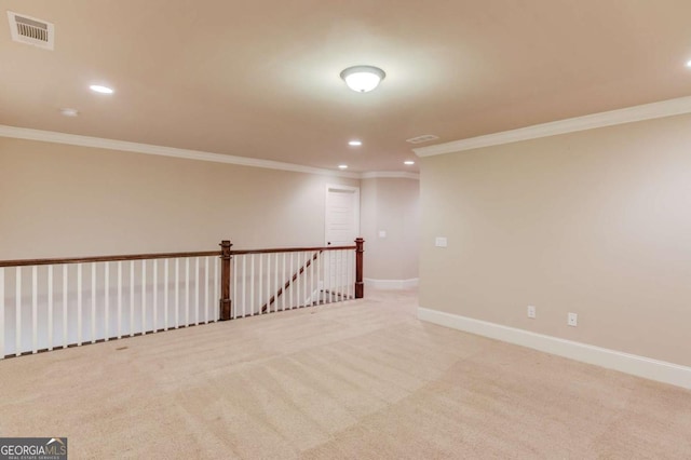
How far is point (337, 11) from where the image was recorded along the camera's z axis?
5.88 feet

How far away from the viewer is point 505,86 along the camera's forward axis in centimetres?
272

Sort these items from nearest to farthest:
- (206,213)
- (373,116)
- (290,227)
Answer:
(373,116) < (206,213) < (290,227)

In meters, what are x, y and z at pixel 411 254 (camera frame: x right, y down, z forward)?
(1.44, 0.53, 7.48)

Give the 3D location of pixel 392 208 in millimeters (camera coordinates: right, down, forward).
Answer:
(991, -444, 7281)

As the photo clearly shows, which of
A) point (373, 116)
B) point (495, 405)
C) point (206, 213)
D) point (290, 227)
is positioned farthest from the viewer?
point (290, 227)

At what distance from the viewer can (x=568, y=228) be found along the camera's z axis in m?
3.62

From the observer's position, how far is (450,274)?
15.3ft

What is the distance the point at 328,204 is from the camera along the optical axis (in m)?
7.17

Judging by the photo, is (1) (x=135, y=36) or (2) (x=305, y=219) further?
(2) (x=305, y=219)

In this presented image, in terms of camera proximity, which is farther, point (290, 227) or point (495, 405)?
point (290, 227)

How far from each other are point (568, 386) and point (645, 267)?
1.33 metres

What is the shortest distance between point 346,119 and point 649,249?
311cm

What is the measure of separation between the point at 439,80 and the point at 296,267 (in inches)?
180

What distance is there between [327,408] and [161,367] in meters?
1.68

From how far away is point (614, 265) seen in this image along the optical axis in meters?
3.33

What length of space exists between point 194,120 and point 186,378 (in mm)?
2582

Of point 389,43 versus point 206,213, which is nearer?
point 389,43

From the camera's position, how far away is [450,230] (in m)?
4.67

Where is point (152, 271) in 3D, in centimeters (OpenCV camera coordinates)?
(-296, 64, 530)

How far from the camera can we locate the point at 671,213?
3.04 meters

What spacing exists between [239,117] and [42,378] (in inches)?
114

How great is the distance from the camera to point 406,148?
196 inches
